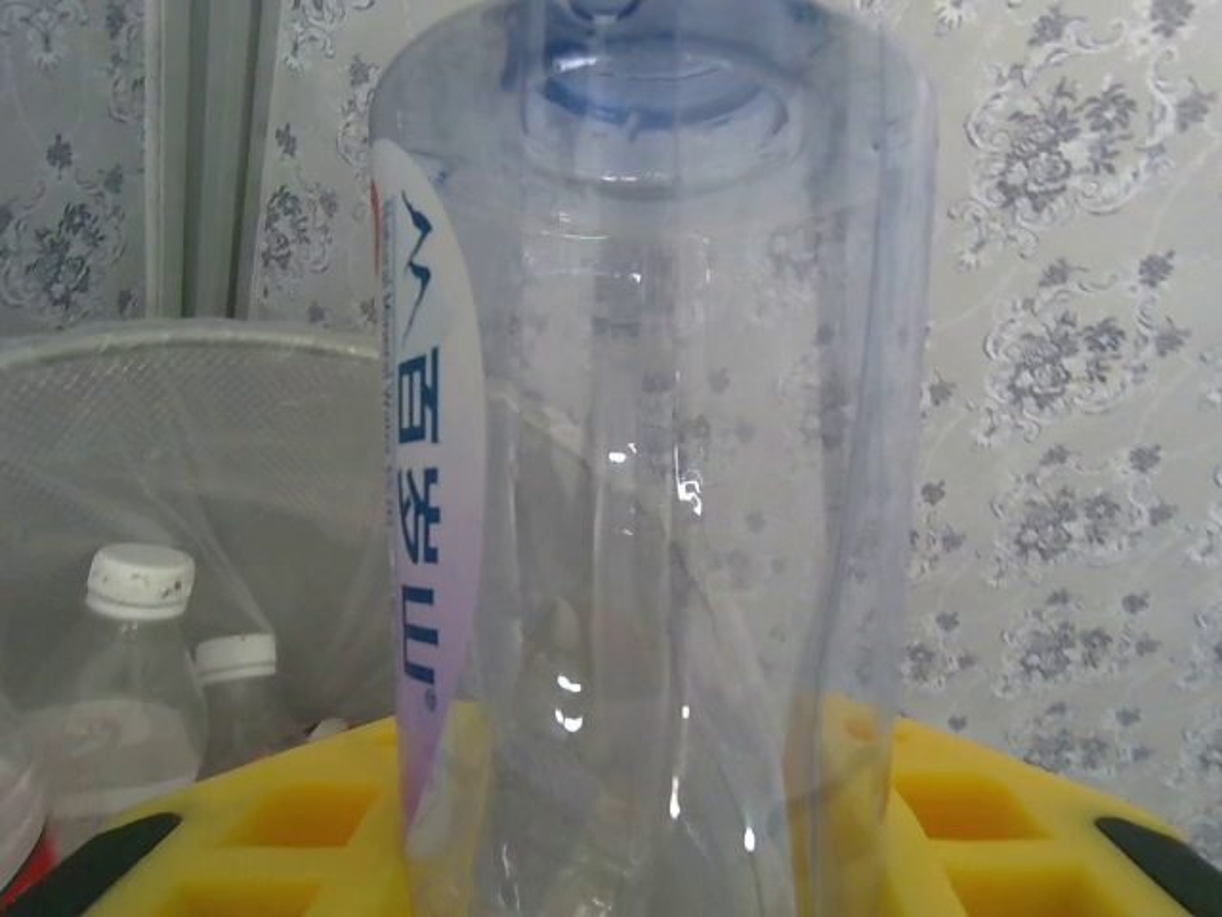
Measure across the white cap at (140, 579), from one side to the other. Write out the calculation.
True span ≈ 2.6 cm
Edges: (140, 545), (140, 619)
Apparent span = 619 − 545 = 74 px
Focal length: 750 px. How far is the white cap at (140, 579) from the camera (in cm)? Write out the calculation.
Depth = focal length × true span ÷ apparent span = 750 × 2.6 ÷ 74 = 26.4 cm
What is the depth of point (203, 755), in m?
0.288
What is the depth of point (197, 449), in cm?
26.7
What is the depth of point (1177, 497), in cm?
32.9
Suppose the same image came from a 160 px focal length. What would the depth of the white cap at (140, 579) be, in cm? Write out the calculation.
Depth = focal length × true span ÷ apparent span = 160 × 2.6 ÷ 74 = 5.6 cm
